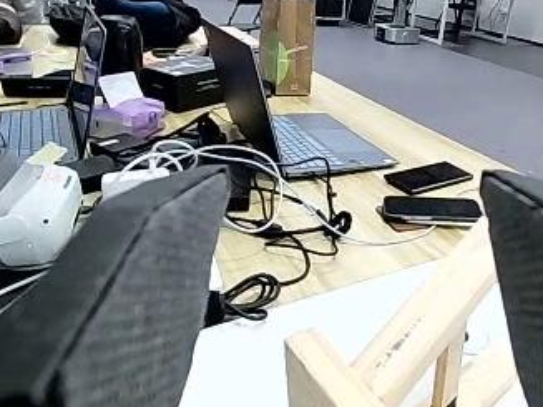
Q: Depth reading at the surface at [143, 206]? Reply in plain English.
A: The depth is 0.07 meters.
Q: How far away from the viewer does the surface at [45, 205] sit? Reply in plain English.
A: The surface at [45, 205] sits about 0.59 meters away.
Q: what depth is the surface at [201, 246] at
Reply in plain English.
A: Its depth is about 0.09 meters.
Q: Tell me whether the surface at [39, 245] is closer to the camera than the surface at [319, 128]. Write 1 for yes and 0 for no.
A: 1
